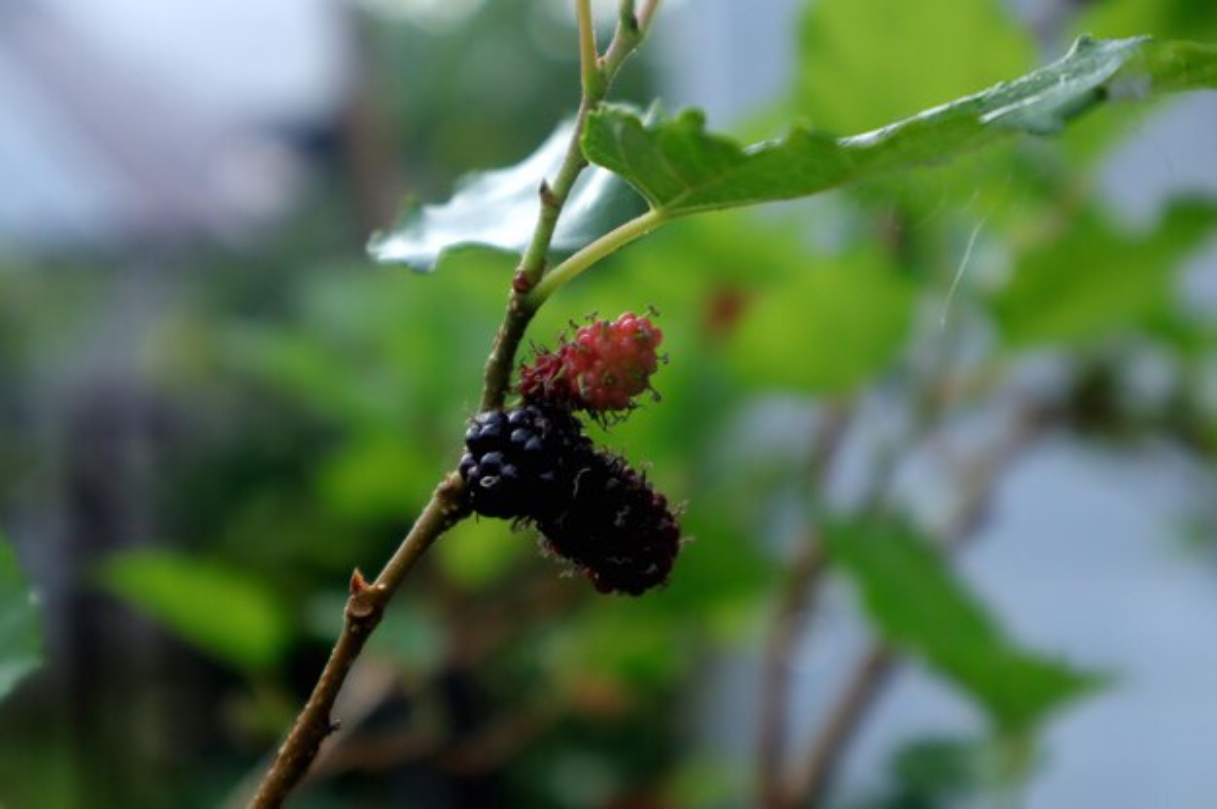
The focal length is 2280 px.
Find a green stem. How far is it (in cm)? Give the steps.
Position in the image: (595, 253)
Edges: (527, 298), (661, 212)
Size in pixels = sqrt((661 - 527)**2 + (298 - 212)**2) = 159 px
Actual size ~ 1.6 cm
Depth = focal length * actual size / size in pixels = 2280 * 1.6 / 159 = 22.9 cm
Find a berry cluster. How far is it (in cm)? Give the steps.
Position in the image: (572, 467)
Edges: (560, 347), (601, 592)
Size in pixels = sqrt((601 - 560)**2 + (592 - 347)**2) = 248 px
Actual size ~ 2.7 cm
Depth = focal length * actual size / size in pixels = 2280 * 2.7 / 248 = 24.8 cm
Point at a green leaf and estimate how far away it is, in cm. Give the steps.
Position in the image: (508, 212)
Edges: (368, 246), (626, 185)
Size in pixels = sqrt((626 - 368)**2 + (246 - 185)**2) = 265 px
Actual size ~ 3.2 cm
Depth = focal length * actual size / size in pixels = 2280 * 3.2 / 265 = 27.5 cm
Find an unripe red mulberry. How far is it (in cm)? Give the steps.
Position in the image: (595, 366)
Edges: (521, 395), (661, 339)
Size in pixels = sqrt((661 - 521)**2 + (395 - 339)**2) = 151 px
Actual size ~ 1.6 cm
Depth = focal length * actual size / size in pixels = 2280 * 1.6 / 151 = 24.2 cm
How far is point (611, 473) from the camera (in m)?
0.245
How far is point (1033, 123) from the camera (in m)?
0.215
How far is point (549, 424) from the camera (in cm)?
24.2
